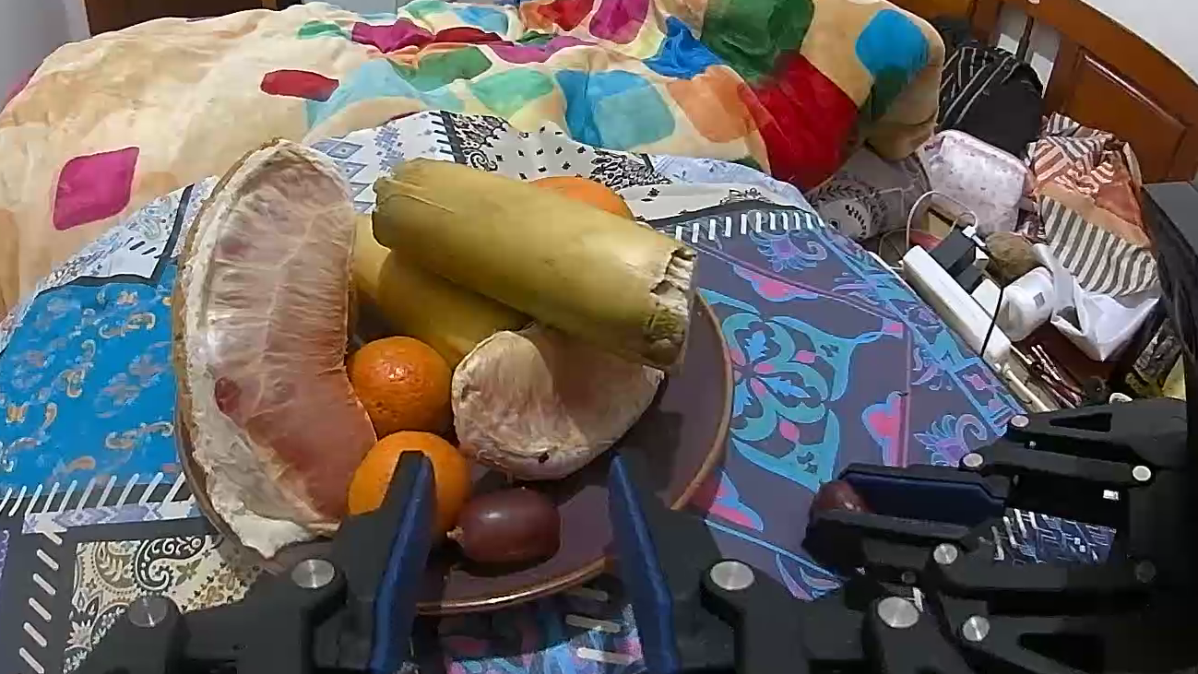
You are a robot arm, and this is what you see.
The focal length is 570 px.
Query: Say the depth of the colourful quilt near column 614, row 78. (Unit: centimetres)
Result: From the viewpoint of this photo, the colourful quilt near column 614, row 78 is 56.9 centimetres away.
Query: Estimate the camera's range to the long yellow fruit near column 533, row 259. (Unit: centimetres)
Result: Along the camera's viewing axis, the long yellow fruit near column 533, row 259 is 14.9 centimetres out.
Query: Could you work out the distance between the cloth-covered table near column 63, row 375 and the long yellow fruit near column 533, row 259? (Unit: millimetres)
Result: As the crow flies, the cloth-covered table near column 63, row 375 to the long yellow fruit near column 533, row 259 is 219 millimetres.
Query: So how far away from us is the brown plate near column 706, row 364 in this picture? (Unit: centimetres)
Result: The range from the camera to the brown plate near column 706, row 364 is 18.8 centimetres.
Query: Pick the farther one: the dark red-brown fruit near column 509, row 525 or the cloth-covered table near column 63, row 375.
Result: Comparing how far the dark red-brown fruit near column 509, row 525 and the cloth-covered table near column 63, row 375 are from the camera, the farther is the cloth-covered table.
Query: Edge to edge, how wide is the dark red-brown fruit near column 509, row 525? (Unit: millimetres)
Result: The dark red-brown fruit near column 509, row 525 measures 28 millimetres across.
